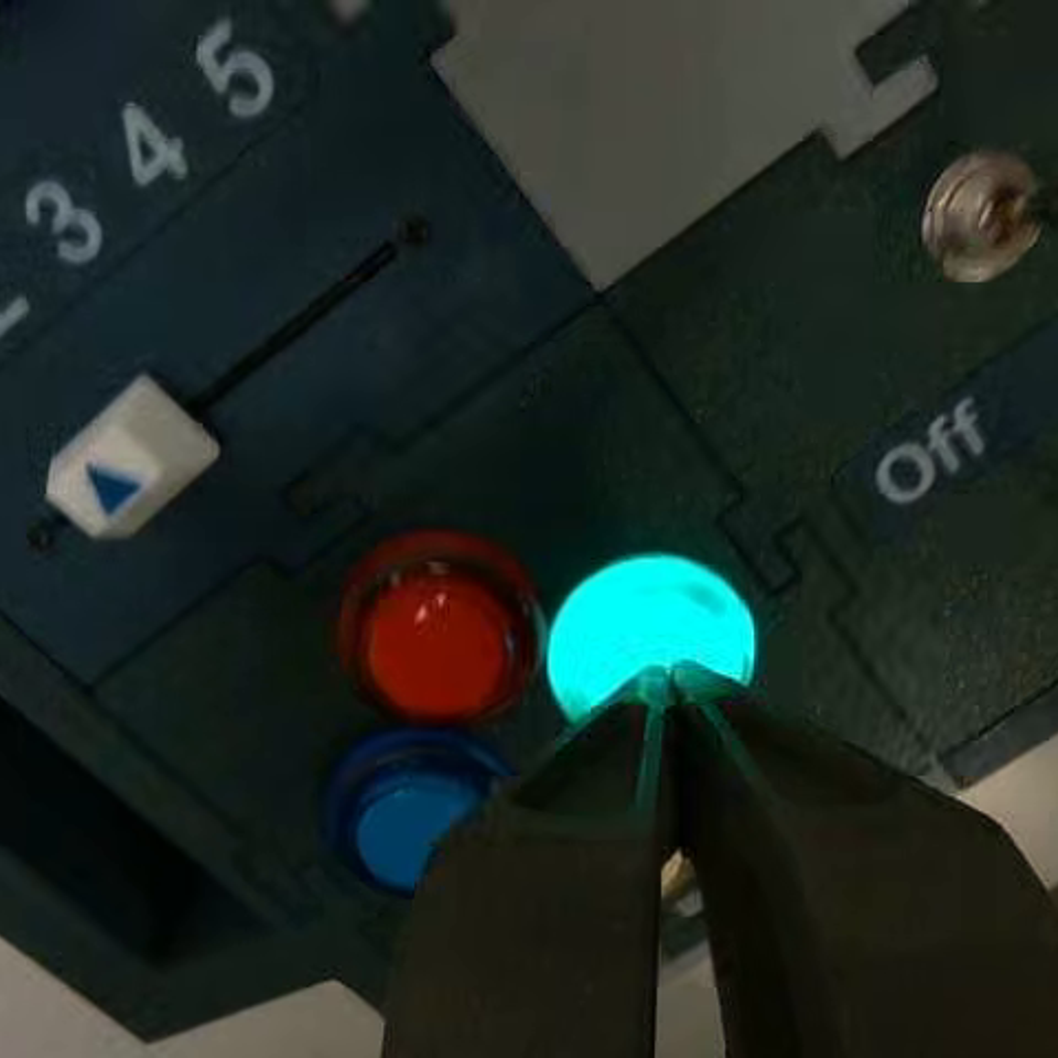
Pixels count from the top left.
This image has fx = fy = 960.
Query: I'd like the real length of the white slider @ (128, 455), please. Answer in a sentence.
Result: The physical length of the white slider @ (128, 455) comes to roughly 2 cm.
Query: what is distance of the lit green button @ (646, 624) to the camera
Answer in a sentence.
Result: The lit green button @ (646, 624) lies at roughly 15 cm from the camera.
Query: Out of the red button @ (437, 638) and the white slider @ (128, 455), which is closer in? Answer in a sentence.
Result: Checking the red button @ (437, 638) against the white slider @ (128, 455), the one with less depth is the white slider.
